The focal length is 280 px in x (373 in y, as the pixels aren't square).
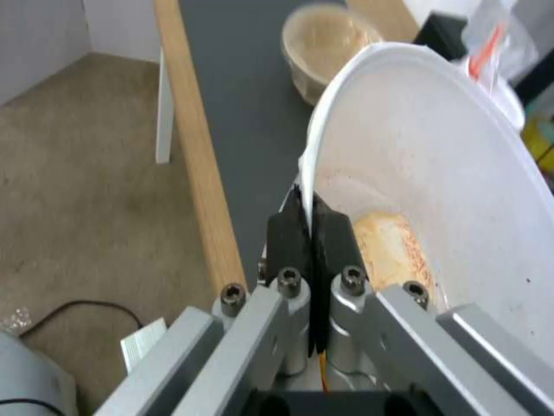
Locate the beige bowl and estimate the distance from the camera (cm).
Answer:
[322, 47], 48.9 cm

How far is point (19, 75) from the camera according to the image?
114.4 centimetres

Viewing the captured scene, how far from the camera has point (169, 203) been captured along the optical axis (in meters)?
1.175

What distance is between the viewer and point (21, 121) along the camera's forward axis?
1.124 meters

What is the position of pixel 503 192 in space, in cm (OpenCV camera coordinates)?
(15.7, -0.7, 19.1)

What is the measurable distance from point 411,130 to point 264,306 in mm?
166

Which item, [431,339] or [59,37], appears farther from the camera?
[59,37]

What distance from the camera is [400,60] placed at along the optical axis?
17.1 cm

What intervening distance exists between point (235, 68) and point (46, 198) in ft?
3.310

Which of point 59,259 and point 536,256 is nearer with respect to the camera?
point 536,256

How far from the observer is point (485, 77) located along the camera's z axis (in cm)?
27.1

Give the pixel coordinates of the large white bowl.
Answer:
(449, 173)

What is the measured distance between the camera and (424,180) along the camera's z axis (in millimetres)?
211

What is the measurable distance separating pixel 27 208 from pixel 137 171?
1.239ft

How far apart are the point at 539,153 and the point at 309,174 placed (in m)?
1.078

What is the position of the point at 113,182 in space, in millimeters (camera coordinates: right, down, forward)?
(-669, -73, 1137)

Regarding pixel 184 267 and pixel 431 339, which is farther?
pixel 184 267

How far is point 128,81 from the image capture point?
1332mm

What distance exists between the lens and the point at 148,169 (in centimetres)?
120.2
